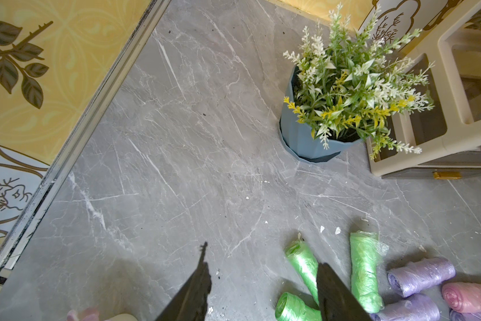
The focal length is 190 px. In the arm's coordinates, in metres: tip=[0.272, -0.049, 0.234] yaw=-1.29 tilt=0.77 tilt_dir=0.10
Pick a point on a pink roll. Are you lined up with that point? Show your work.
Pink roll: at (468, 297)
Spot straight below the gripper: (238, 240)
Error right in the picture ≈ 0.368 m
Error up in the picture ≈ -0.084 m
Picture right, in the arm's axes = (cos(yaw), sin(yaw)) = (cos(-1.29), sin(-1.29)) = (0.277, -0.961)
Picture up, in the arm's axes = (-sin(yaw), cos(yaw)) = (0.961, 0.277)
Move = error right · picture right + error up · picture up = 0.368 · (0.277, -0.961) + (-0.084) · (0.961, 0.277) = (0.021, -0.377) m
Goal = tip + move = (0.272, -0.049) + (0.021, -0.377) = (0.293, -0.426) m
Length of the move = √(0.021² + (-0.377)²) = 0.378 m
Lined up (within 0.02 m)? 0.378 ≥ 0.02, so no
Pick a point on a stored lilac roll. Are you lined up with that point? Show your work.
Stored lilac roll: at (422, 274)
Spot straight below the gripper: (238, 240)
Error right in the picture ≈ 0.294 m
Error up in the picture ≈ -0.050 m
Picture right, in the arm's axes = (cos(yaw), sin(yaw)) = (cos(-1.29), sin(-1.29)) = (0.277, -0.961)
Picture up, in the arm's axes = (-sin(yaw), cos(yaw)) = (0.961, 0.277)
Move = error right · picture right + error up · picture up = 0.294 · (0.277, -0.961) + (-0.050) · (0.961, 0.277) = (0.033, -0.296) m
Goal = tip + move = (0.272, -0.049) + (0.033, -0.296) = (0.305, -0.345) m
Length of the move = √(0.033² + (-0.296)²) = 0.298 m
Lined up (within 0.02 m)? 0.298 ≥ 0.02, so no
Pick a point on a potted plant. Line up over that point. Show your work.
Potted plant: at (348, 88)
Spot straight below the gripper: (238, 240)
Error right in the picture ≈ 0.111 m
Error up in the picture ≈ 0.161 m
Picture right, in the arm's axes = (cos(yaw), sin(yaw)) = (cos(-1.29), sin(-1.29)) = (0.277, -0.961)
Picture up, in the arm's axes = (-sin(yaw), cos(yaw)) = (0.961, 0.277)
Move = error right · picture right + error up · picture up = 0.111 · (0.277, -0.961) + 0.161 · (0.961, 0.277) = (0.185, -0.062) m
Goal = tip + move = (0.272, -0.049) + (0.185, -0.062) = (0.457, -0.111) m
Length of the move = √(0.185² + (-0.062)²) = 0.195 m
Lined up already (within 0.02 m)? 0.195 ≥ 0.02, so no
